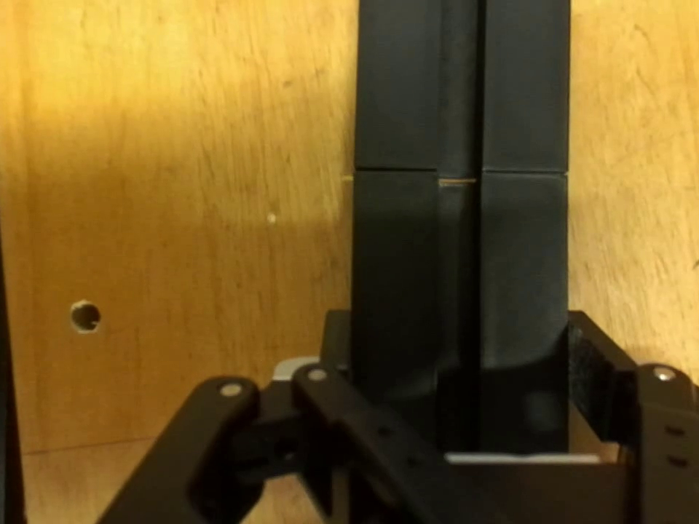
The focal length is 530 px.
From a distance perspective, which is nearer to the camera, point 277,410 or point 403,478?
point 403,478

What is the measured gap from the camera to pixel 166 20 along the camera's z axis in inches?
7.01

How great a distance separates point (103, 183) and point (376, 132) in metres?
0.094

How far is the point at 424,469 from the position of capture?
0.269ft

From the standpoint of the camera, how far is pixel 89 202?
0.576ft

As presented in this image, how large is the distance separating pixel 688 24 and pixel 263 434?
0.597ft

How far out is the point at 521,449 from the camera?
0.465 ft

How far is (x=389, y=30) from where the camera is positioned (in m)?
0.146

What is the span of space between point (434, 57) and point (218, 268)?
0.092 meters

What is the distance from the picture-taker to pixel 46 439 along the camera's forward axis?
6.78 inches

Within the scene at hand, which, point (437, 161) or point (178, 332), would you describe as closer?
point (437, 161)

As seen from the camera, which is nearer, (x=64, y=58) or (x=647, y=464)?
(x=647, y=464)

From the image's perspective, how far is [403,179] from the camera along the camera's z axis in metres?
0.142

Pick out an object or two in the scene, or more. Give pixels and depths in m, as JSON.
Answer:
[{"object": "wooden table", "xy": [181, 219], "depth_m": 0.175}]

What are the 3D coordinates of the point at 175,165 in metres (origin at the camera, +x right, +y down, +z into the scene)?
(-0.057, -0.031, 0.175)

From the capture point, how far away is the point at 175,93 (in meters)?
0.177

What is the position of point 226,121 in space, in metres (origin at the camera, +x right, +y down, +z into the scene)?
(-0.040, -0.046, 0.176)

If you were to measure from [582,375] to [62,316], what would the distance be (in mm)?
160
